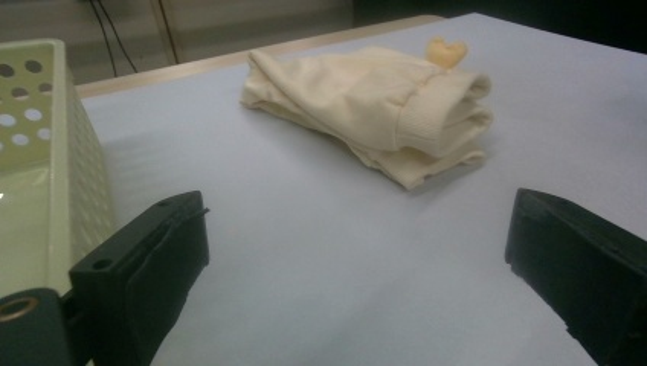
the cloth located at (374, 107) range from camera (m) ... 0.22
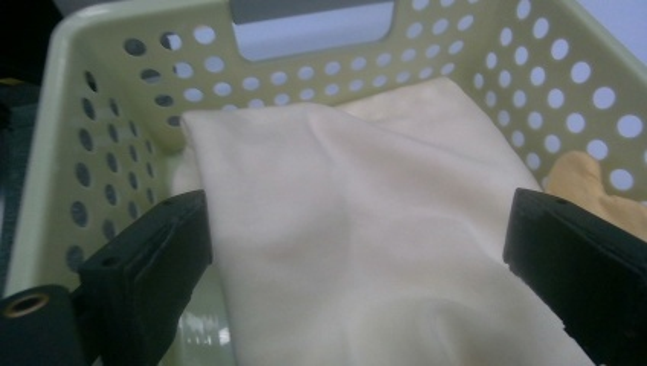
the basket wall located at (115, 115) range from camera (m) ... 0.14
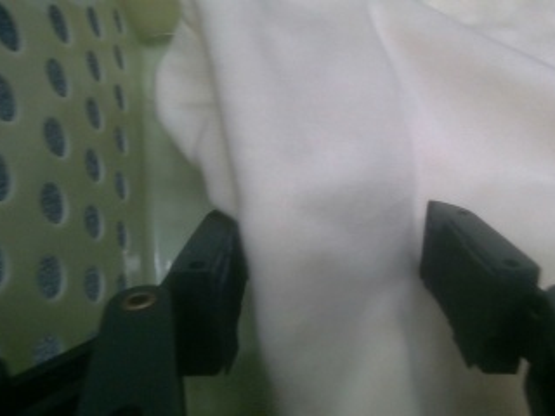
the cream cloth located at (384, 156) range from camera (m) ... 0.09
